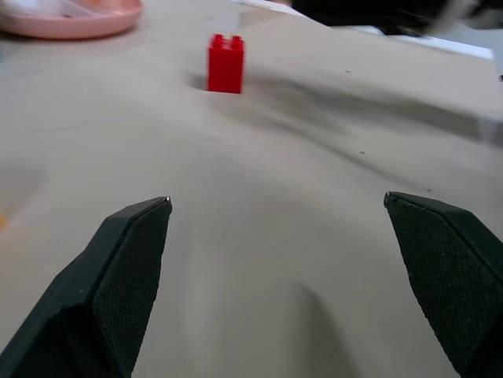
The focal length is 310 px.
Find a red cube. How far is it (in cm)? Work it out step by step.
Position in the image: (226, 64)
Edge pixels: (223, 92), (227, 38)
Apparent size = √((227 - 223)² + (92 - 38)²) = 54 px
Real size ≈ 4.5 cm
Distance from the camera = focal length · real size / apparent size = 310 · 4.5 / 54 = 25.8 cm
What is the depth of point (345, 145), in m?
0.230
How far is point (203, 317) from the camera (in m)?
0.119
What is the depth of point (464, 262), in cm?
6.5
